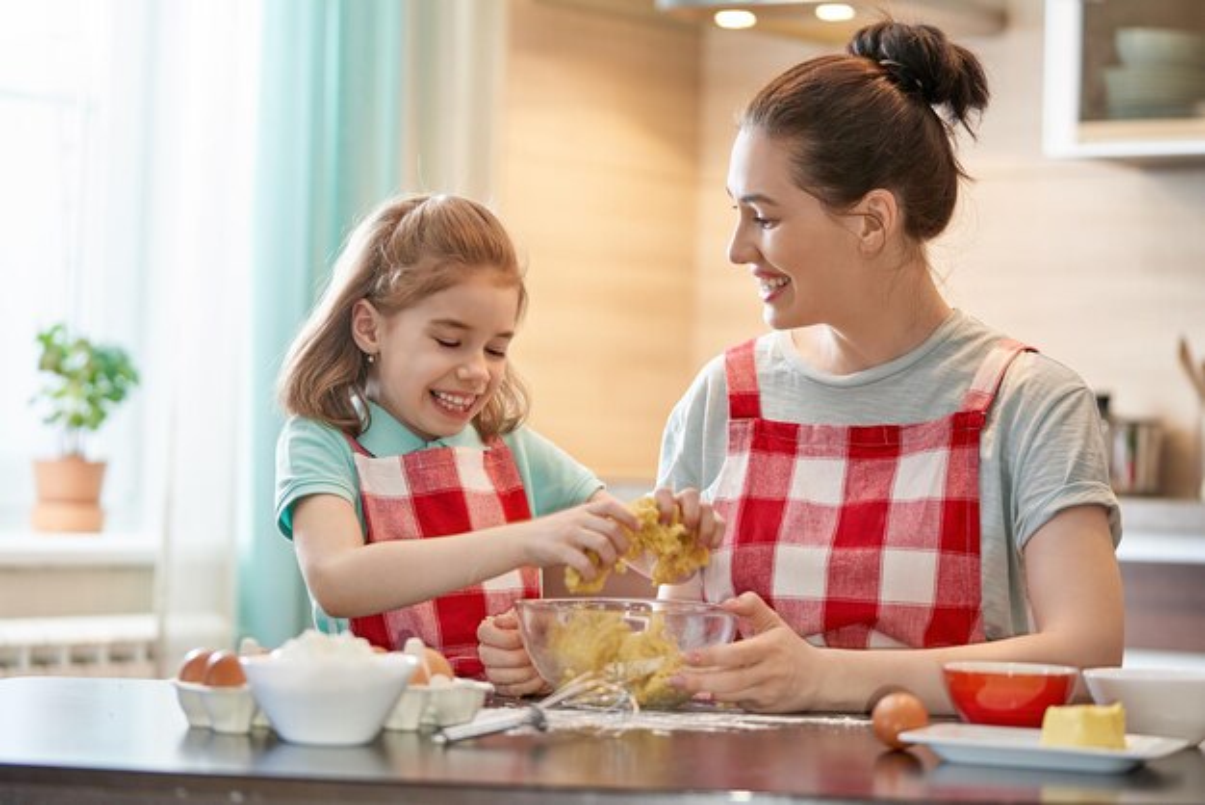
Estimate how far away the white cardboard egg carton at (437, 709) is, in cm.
242.7
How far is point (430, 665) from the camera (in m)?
2.49
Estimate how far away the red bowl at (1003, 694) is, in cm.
246.8
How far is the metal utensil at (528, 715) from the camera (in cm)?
260.6
